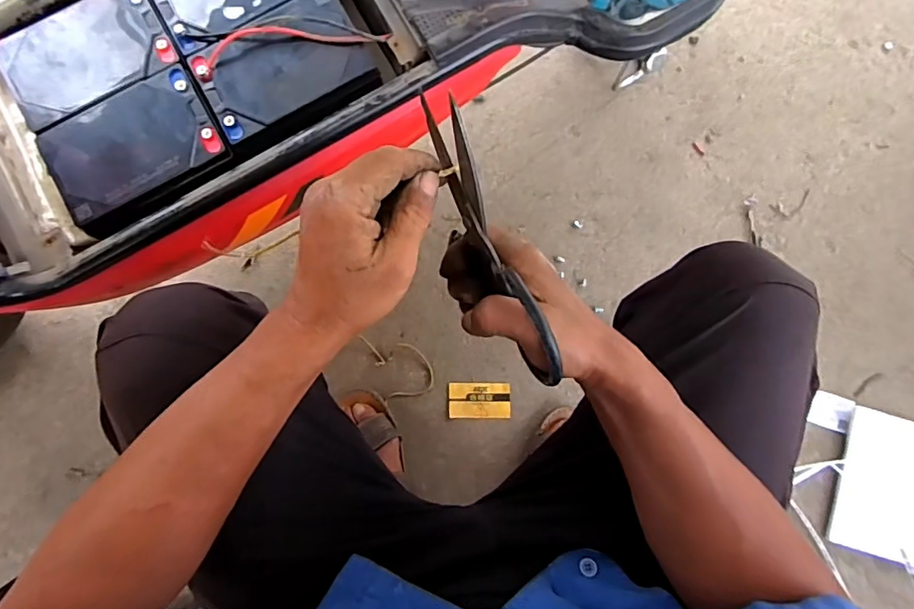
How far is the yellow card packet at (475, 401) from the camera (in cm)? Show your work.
Opposite edges: (447, 401), (510, 401)
Physical size ≈ 9.2 cm
Size in pixels = 510 - 447 = 63 px
Focal length ≈ 510 px
Depth = focal length · physical size / size in pixels = 510 · 9.2 / 63 = 74.5 cm
